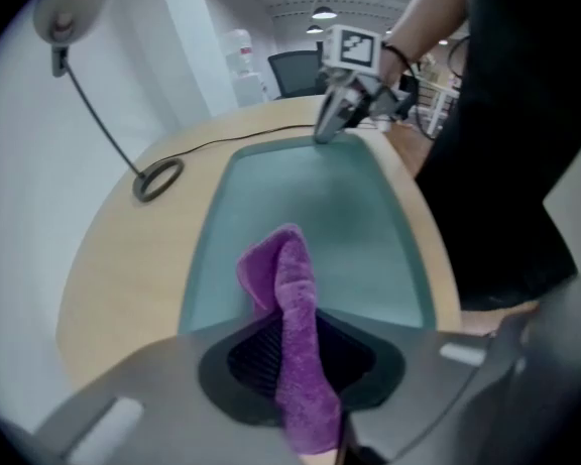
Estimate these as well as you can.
Where in the image can you see the cloth? Don't guess: give "can't see it" if it isn't shown.
<286, 280>

